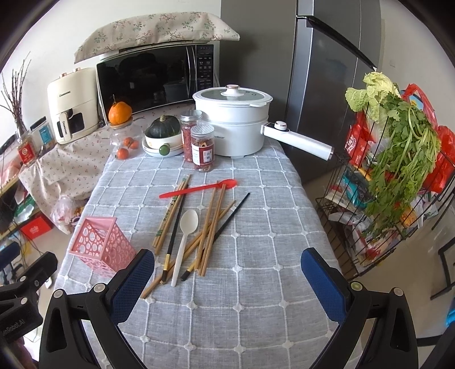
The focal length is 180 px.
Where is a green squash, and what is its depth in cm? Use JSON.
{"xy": [165, 127], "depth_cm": 46.5}
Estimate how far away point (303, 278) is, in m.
0.262
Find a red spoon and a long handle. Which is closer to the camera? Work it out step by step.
Red spoon: at (229, 183), depth ~ 42.8 cm
Long handle: at (181, 253), depth ~ 28.8 cm
Compare the depths: 28.8 < 42.8
Closer to the camera: long handle
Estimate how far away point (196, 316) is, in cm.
21.9
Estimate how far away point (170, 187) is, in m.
0.416
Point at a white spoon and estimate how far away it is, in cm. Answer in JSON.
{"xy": [188, 222], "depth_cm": 34.6}
